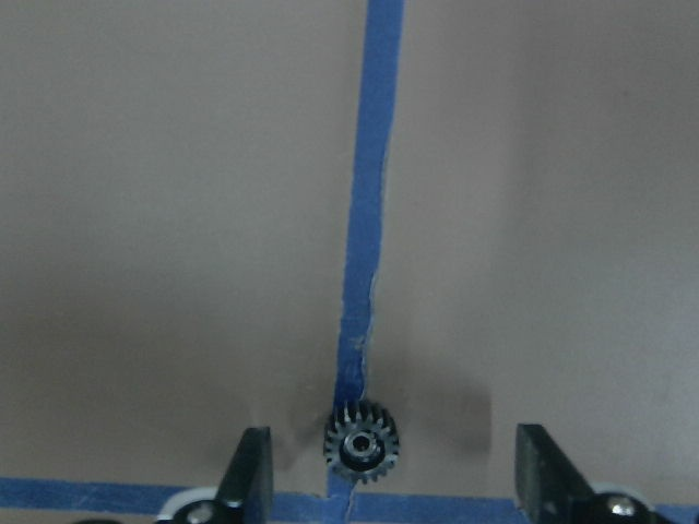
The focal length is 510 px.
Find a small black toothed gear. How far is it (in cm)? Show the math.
Pixel: (360, 447)
Opposite edges: (352, 403), (367, 480)
Apparent size = sqrt((367 - 352)**2 + (480 - 403)**2) = 78 px
True size ~ 2.2 cm
Distance = focal length * true size / apparent size = 510 * 2.2 / 78 = 14.4 cm
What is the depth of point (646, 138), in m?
0.15
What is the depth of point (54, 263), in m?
0.14
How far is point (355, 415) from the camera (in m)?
0.15
